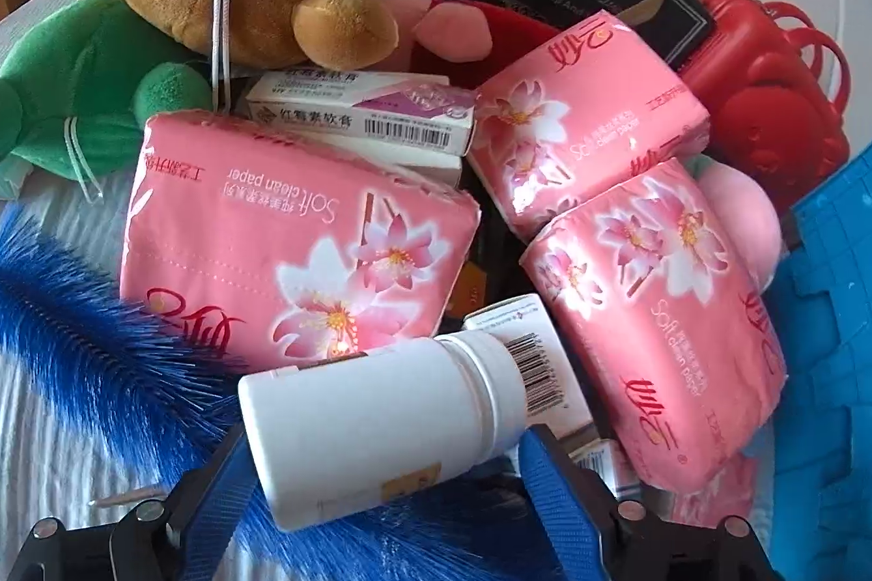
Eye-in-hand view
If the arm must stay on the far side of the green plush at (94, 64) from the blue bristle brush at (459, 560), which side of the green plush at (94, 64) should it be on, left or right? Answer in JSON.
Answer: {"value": "left"}
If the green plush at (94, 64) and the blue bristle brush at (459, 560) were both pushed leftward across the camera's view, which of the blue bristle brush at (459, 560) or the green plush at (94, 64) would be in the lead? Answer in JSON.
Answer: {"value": "the green plush"}
